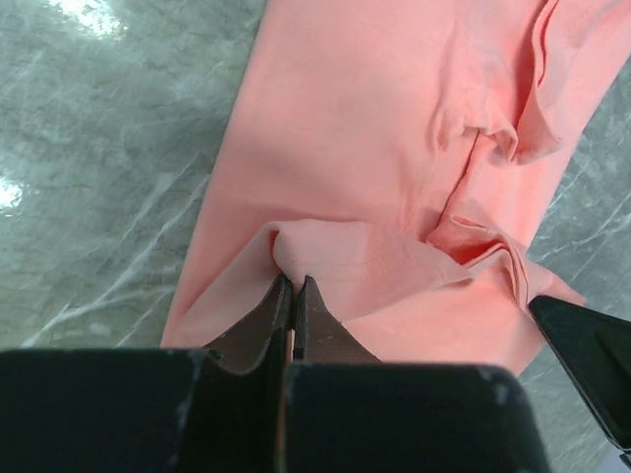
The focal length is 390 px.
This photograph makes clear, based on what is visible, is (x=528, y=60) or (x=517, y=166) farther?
(x=517, y=166)

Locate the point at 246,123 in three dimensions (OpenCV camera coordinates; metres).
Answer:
(-0.030, -0.049, 0.169)

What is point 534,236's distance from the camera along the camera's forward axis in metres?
0.275

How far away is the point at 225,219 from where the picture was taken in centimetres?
17.8

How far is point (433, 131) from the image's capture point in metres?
0.208

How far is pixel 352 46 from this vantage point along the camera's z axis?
179mm

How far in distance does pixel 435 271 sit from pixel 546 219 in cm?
16.2

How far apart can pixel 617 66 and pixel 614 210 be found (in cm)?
14.2

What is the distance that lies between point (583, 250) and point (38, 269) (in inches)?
15.50

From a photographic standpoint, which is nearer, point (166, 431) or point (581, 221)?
point (166, 431)

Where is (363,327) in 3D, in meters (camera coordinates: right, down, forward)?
(0.027, 0.052, 0.221)

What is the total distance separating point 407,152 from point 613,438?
17.8 cm

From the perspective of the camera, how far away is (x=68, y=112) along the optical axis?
0.140 meters

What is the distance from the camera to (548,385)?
0.402 m

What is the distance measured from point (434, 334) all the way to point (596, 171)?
0.651 ft

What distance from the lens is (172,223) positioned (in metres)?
0.170

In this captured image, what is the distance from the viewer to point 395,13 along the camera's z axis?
0.181 m

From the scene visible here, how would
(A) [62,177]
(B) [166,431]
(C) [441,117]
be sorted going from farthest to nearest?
(C) [441,117]
(A) [62,177]
(B) [166,431]

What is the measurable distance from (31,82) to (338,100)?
0.399 ft

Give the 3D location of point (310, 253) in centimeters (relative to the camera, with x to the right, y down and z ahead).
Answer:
(-0.2, 0.7, 15.7)

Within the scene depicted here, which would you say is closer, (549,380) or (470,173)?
(470,173)

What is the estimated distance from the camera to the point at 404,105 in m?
0.200

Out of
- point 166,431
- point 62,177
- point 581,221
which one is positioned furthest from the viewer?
point 581,221
